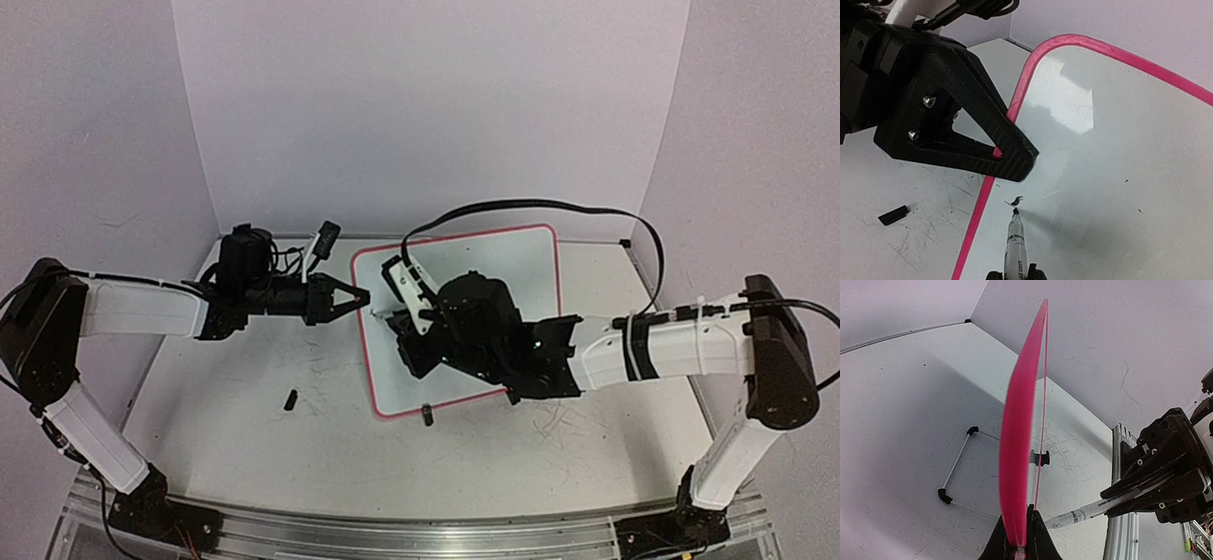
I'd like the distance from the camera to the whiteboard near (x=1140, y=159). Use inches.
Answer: about 4.4 in
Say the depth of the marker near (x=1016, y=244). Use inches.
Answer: about 4.3 in
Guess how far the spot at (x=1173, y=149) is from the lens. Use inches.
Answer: about 4.2 in
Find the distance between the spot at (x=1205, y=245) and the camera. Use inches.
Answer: about 4.2 in
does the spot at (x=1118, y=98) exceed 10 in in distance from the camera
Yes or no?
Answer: no
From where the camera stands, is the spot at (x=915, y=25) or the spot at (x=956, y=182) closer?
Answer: the spot at (x=915, y=25)
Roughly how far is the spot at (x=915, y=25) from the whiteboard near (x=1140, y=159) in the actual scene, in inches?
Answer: about 5.2 in
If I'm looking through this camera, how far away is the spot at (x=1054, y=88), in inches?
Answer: about 4.7 in
